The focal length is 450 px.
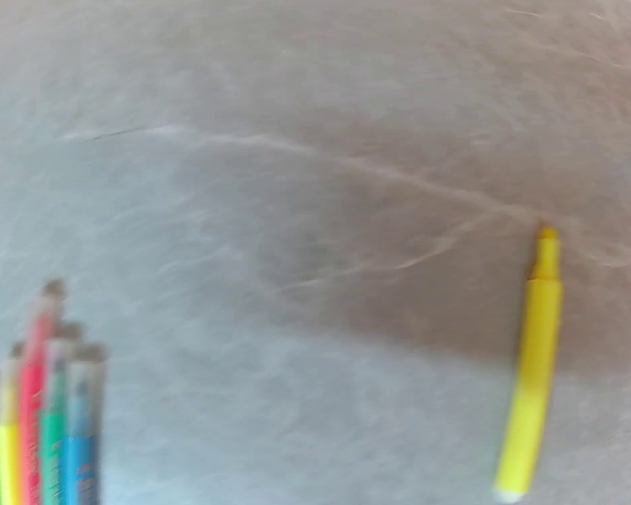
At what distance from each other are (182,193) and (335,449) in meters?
0.14

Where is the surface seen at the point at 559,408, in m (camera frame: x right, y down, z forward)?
(0.115, 0.068, 0.176)

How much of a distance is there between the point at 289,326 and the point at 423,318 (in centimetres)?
5.8

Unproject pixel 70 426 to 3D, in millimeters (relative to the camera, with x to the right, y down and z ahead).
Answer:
(-120, 82, 184)

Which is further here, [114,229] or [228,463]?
[114,229]

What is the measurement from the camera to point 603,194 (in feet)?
0.64

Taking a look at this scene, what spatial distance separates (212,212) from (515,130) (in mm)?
154

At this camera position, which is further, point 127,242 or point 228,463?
point 127,242

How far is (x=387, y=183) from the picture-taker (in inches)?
7.92

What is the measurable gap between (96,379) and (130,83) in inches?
6.26

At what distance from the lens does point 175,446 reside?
182 mm

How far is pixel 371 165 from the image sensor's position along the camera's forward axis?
20.3 centimetres

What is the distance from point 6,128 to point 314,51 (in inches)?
7.61

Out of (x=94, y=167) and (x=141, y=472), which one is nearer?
(x=141, y=472)

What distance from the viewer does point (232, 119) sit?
212mm

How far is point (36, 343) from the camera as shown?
19.4 cm

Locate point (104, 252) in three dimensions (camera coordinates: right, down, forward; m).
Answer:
(-0.102, -0.002, 0.202)

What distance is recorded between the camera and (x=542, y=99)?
208 millimetres

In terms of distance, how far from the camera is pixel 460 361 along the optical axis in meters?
0.18

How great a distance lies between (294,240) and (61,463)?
160 millimetres

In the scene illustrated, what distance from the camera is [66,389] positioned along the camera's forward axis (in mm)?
189
